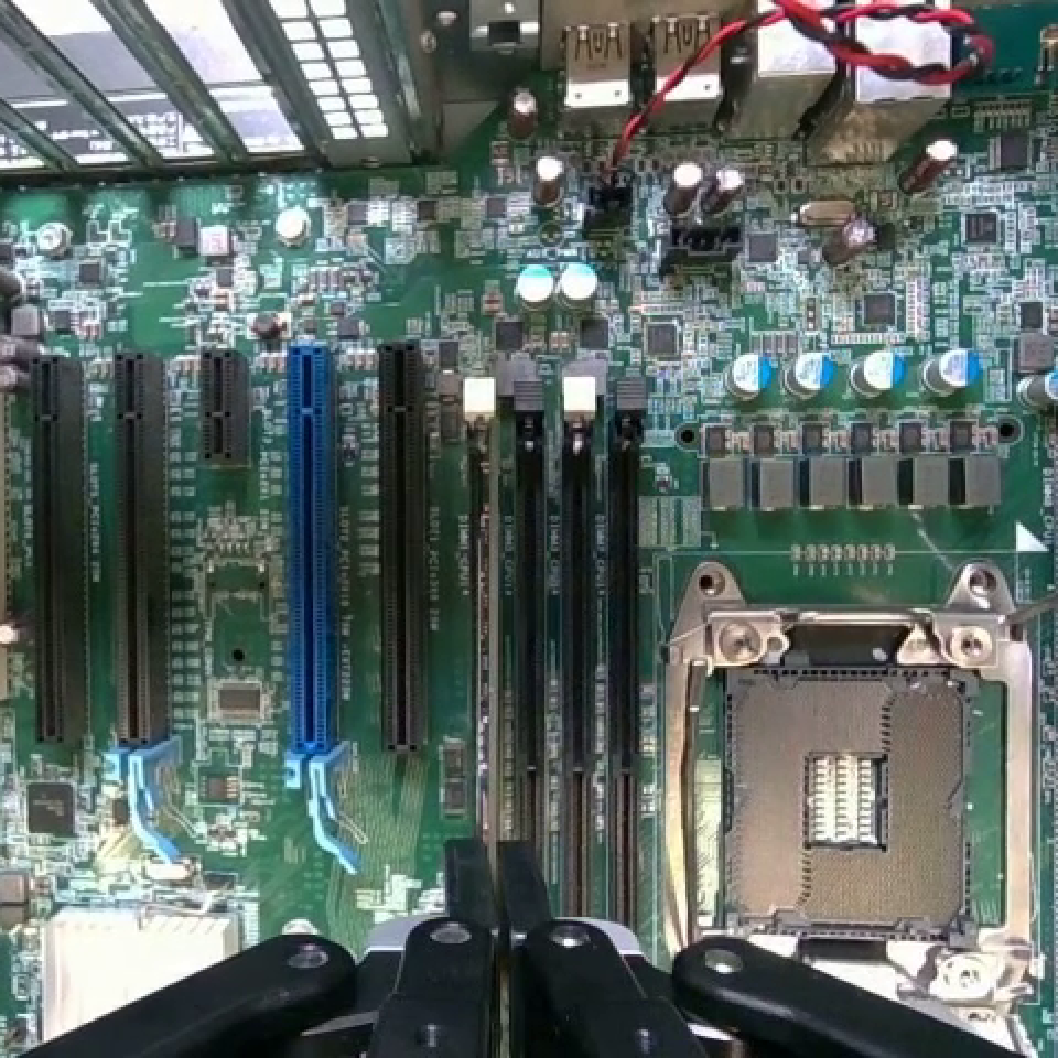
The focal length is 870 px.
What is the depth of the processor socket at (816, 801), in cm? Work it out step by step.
Physical size ≈ 7.9 cm
Edge pixels: (662, 801), (1037, 801)
Size in pixels = 1037 - 662 = 375 px
Depth = focal length · physical size / size in pixels = 870 · 7.9 / 375 = 18.3 cm
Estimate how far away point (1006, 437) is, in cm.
18.4
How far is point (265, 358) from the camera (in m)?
0.202
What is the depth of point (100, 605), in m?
0.206
